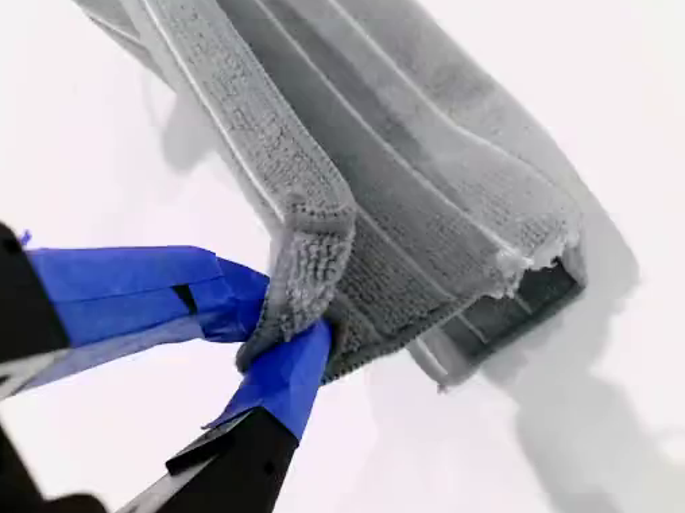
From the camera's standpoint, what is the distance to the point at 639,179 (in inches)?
8.11

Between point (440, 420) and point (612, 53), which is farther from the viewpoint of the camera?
point (440, 420)

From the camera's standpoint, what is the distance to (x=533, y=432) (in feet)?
0.799

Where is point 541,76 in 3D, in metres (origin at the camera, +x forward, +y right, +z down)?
(0.228, 0.075, -0.068)

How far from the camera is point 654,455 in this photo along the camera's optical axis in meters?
0.211

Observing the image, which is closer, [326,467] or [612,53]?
[612,53]

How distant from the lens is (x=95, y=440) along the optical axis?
0.525 meters

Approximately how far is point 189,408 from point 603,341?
0.928 feet

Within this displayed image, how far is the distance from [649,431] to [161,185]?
0.340 m

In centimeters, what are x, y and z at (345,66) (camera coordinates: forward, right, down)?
(24.3, 0.1, -7.6)

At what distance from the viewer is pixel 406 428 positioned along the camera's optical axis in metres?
0.293

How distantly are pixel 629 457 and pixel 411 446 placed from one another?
0.103 m

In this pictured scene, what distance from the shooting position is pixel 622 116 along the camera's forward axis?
0.209 metres

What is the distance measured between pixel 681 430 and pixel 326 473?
0.192 meters

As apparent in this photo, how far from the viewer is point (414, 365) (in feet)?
0.930

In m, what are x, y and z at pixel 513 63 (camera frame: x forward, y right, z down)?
(0.236, 0.067, -0.075)

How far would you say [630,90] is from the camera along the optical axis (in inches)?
8.09

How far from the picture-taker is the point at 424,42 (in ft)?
0.815

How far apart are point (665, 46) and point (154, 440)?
0.404m

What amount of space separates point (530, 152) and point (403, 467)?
162 millimetres

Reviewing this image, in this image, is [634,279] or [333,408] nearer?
[634,279]
